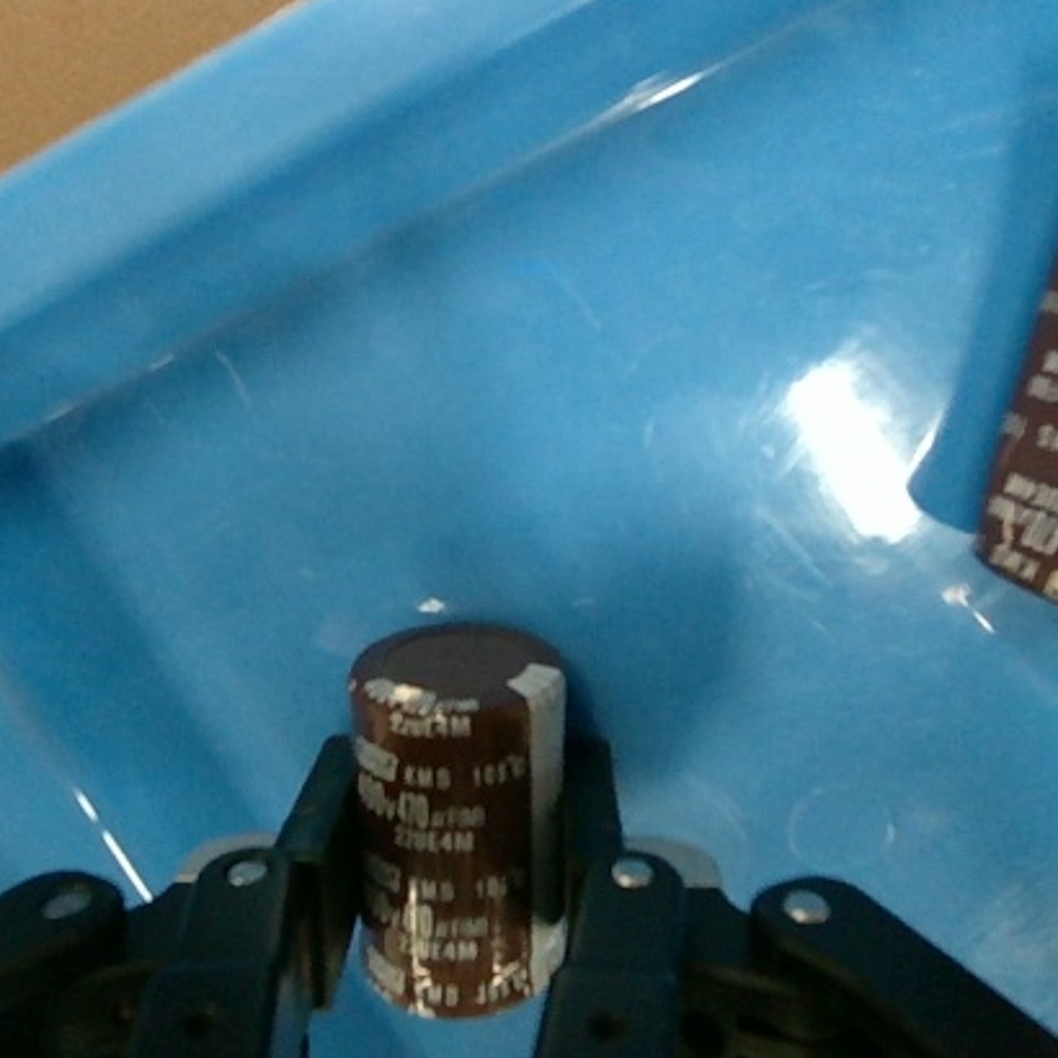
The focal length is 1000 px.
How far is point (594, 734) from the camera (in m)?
0.155
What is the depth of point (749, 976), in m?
0.106
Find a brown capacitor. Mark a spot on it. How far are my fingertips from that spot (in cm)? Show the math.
Where the fingertips would meet: at (464, 830), depth: about 16.4 cm
Brown capacitor: at (442, 816), depth: about 13.0 cm
Ahead = object depth - fingertip depth = 13.0 - 16.4 = -3.4 cm
Right of the fingertips: about -0.1 cm
Down from the fingertips: about -1.5 cm
Total distance = sqrt(ahead^2 + right^2 + down^2) = sqrt((-3.4)^2 + (-0.1)^2 + (-1.5)^2) = 3.7 cm
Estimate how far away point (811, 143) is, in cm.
13.4
